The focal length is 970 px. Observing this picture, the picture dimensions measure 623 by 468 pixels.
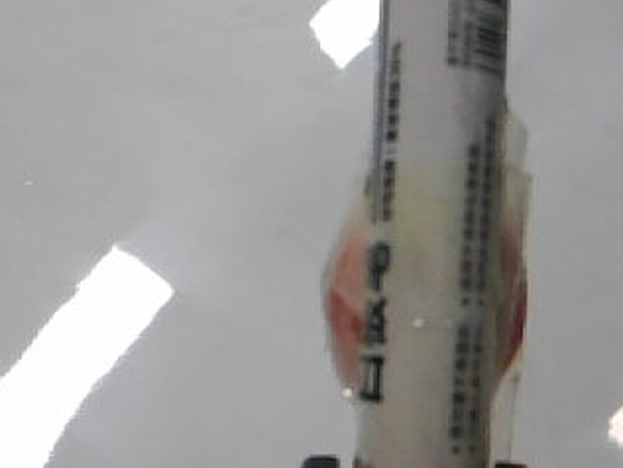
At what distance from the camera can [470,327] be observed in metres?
0.105

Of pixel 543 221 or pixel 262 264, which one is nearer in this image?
pixel 262 264

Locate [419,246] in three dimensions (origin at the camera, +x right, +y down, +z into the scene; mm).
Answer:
(12, 1, 105)

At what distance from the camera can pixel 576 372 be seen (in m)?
0.279

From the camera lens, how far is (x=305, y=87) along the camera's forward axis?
0.345m

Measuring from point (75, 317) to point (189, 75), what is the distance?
0.340ft

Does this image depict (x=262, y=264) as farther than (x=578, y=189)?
No

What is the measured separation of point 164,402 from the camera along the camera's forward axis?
0.869 ft

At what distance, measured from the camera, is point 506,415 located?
264 mm

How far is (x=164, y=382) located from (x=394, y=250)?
175mm

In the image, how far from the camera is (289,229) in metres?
0.304

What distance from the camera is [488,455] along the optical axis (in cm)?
11.0

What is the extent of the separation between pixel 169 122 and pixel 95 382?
99 mm

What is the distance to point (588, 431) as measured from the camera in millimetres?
266

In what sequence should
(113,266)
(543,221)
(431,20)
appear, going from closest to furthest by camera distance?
(431,20) < (113,266) < (543,221)

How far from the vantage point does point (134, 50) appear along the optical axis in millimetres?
349

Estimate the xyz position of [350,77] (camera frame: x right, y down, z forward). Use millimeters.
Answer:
(14, -56, 350)

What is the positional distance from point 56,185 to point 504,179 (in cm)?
22.3

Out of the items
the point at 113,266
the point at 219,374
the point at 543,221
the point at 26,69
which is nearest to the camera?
the point at 219,374

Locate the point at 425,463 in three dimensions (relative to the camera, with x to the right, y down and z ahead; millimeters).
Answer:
(12, 25, 104)

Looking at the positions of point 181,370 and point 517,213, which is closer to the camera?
point 517,213

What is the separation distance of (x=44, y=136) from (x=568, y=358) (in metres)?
0.178

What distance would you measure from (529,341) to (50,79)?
0.180 metres
